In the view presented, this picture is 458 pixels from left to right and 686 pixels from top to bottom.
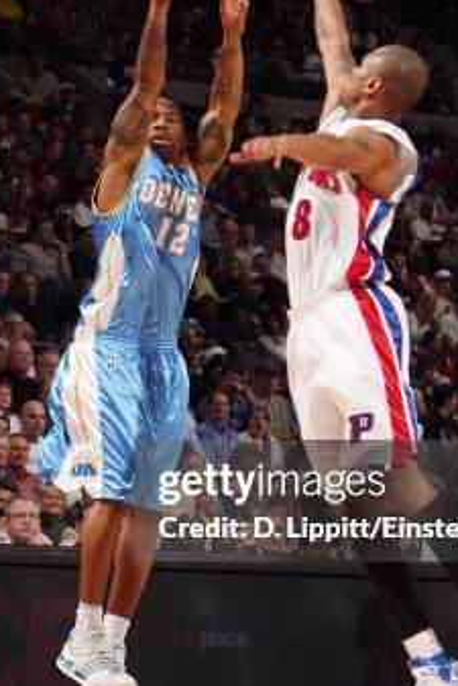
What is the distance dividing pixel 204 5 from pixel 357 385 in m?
18.3

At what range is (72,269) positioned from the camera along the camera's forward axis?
16179 mm

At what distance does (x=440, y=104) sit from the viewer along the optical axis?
975 inches

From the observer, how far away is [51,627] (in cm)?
1110

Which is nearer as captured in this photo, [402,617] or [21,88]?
[402,617]

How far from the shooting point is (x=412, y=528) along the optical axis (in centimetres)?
1027

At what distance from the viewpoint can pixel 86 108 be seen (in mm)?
20672

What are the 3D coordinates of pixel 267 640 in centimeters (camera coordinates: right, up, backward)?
(21, -164, -1179)

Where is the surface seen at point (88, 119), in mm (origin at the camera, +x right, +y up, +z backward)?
(-1368, 2181, -20690)

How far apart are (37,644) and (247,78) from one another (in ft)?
43.1

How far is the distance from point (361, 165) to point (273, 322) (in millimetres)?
9177

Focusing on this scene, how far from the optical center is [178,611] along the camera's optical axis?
37.8 ft

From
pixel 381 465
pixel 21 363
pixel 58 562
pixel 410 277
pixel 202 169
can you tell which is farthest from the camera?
pixel 410 277

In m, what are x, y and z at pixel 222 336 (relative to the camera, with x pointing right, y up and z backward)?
(-0.05, 0.05, -16.16)

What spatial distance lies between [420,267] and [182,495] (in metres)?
7.66

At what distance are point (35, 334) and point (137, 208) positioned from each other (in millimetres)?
6785

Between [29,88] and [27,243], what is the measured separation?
484cm

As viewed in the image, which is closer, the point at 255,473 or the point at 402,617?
the point at 402,617

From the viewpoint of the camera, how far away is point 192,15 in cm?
2425

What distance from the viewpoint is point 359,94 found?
7.62m

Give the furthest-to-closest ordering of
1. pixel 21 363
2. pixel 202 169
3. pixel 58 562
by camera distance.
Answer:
1. pixel 21 363
2. pixel 58 562
3. pixel 202 169

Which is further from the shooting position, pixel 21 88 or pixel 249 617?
pixel 21 88

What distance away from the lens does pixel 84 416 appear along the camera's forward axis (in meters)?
8.32
